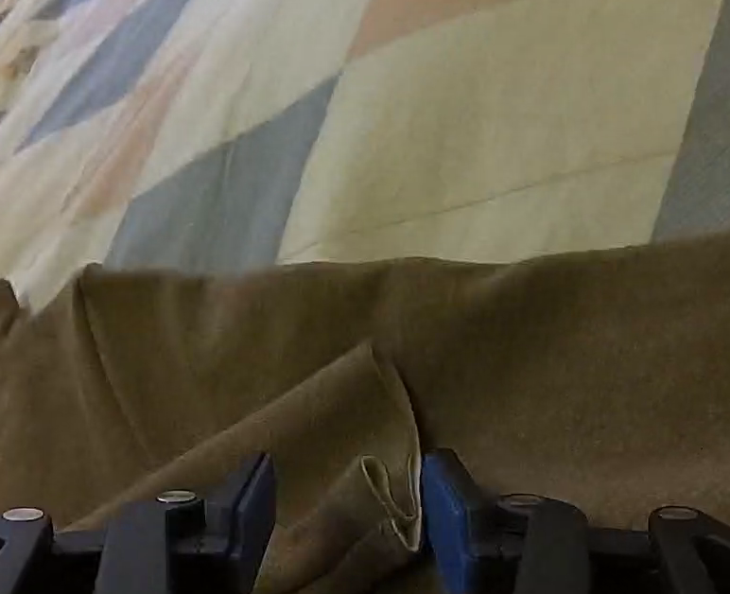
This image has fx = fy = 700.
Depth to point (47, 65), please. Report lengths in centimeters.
approx. 57.0 centimeters

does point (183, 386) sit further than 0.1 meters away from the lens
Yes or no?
yes

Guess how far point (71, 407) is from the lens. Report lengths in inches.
approx. 10.5 inches

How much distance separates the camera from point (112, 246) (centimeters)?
approx. 30.8 centimeters

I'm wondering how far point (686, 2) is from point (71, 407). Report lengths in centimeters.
approx. 26.6 centimeters

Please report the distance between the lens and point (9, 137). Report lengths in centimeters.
approx. 51.5 centimeters

